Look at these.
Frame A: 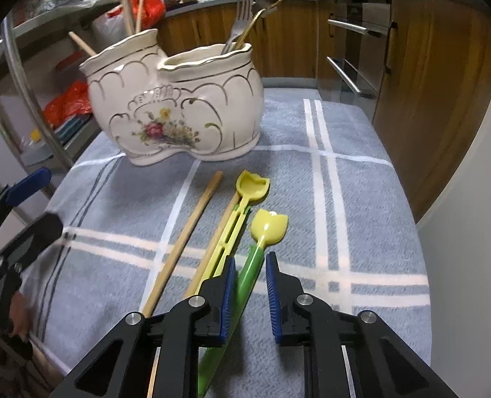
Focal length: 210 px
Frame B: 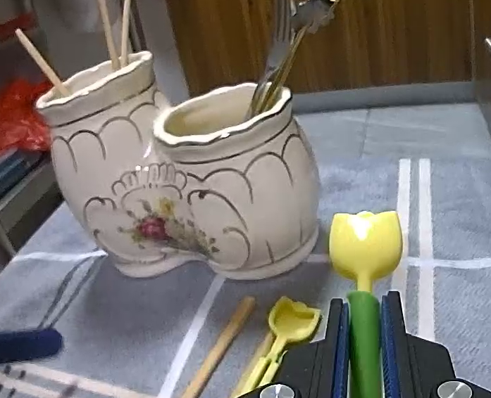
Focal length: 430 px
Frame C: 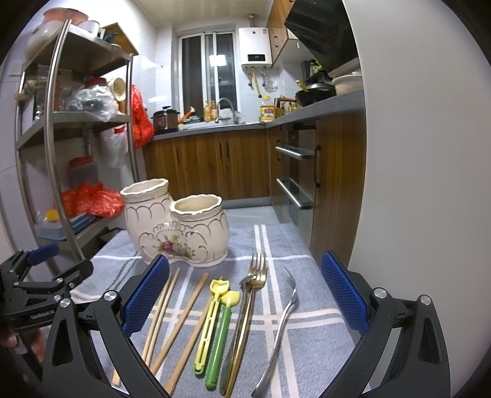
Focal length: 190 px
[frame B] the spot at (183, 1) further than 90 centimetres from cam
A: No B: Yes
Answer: B: Yes
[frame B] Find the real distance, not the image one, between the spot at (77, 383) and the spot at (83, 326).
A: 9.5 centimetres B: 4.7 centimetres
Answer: B: 4.7 centimetres
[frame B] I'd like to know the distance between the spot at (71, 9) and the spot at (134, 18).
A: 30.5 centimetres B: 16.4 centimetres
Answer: A: 30.5 centimetres
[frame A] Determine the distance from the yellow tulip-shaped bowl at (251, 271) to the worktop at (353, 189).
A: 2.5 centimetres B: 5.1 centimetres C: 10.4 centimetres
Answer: C: 10.4 centimetres
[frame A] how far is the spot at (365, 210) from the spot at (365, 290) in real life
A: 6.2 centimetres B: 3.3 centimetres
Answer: A: 6.2 centimetres
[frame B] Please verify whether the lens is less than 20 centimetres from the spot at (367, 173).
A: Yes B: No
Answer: B: No
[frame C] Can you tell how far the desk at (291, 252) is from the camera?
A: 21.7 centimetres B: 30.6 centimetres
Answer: B: 30.6 centimetres
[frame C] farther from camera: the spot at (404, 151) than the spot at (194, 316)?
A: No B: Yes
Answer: A: No
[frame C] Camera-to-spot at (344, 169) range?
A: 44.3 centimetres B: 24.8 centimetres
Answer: A: 44.3 centimetres
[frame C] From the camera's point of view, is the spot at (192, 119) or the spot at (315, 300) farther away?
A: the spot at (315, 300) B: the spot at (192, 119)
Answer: B: the spot at (192, 119)
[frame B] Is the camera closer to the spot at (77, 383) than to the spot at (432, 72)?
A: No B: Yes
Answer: B: Yes
